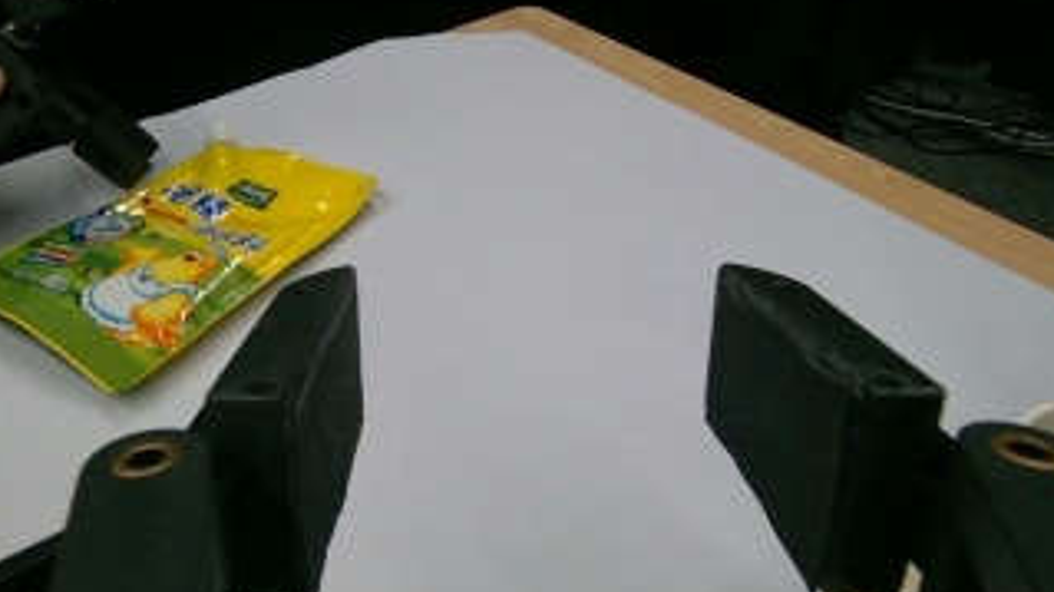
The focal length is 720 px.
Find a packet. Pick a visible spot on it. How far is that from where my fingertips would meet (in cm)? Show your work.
Where the fingertips would meet: pixel (531, 309), depth ≈ 11.2 cm
Packet: pixel (117, 286), depth ≈ 38.2 cm
Forward = object depth − fingertip depth = 38.2 − 11.2 = 27.0 cm
Right of the fingertips ≈ -19.9 cm
Down from the fingertips ≈ 0.3 cm
Straight-line distance = √(forward² + right² + down²) = √(27.0² + (-19.9)² + 0.3²) = 33.5 cm
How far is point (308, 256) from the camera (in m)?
0.427
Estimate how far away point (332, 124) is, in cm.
54.3
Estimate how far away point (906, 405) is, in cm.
6.7
